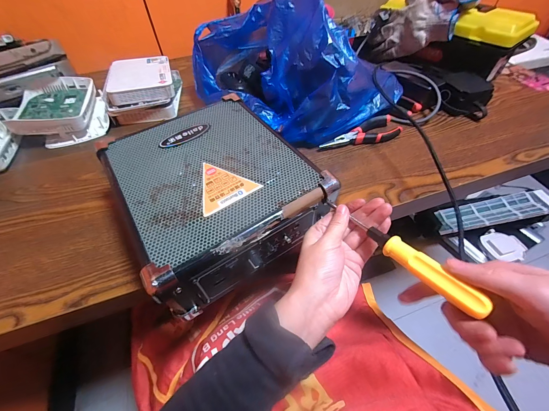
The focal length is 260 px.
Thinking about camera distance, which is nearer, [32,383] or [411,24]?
[411,24]

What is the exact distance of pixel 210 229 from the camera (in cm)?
25.8

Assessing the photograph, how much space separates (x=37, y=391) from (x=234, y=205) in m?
0.935

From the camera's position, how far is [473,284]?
189 millimetres

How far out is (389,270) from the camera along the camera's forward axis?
1.069 m

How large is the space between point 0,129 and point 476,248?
1.417 metres

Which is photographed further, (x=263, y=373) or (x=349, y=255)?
(x=349, y=255)

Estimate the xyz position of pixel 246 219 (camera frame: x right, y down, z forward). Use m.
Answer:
(-0.029, 0.015, 0.263)

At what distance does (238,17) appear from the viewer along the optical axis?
536 millimetres

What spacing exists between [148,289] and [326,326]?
0.155 meters

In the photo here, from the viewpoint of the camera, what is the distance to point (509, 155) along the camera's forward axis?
0.439 m

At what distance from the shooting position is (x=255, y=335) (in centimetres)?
22.1

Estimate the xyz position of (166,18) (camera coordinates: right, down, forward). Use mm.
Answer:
(-326, -564, 793)

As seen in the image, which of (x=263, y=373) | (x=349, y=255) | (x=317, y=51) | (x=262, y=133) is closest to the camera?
(x=263, y=373)

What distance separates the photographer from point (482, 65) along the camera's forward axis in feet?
1.769

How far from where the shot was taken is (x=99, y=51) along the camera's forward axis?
2.145 feet

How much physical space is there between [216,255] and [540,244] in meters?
1.368

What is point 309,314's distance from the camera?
22.4cm

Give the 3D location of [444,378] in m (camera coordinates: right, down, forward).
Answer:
(0.124, 0.127, 0.192)

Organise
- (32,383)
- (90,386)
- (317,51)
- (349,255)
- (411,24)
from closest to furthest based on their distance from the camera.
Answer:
(349,255), (317,51), (411,24), (32,383), (90,386)

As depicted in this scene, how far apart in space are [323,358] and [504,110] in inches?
23.20

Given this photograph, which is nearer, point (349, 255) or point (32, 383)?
point (349, 255)

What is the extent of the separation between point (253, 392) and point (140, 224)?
0.183 metres
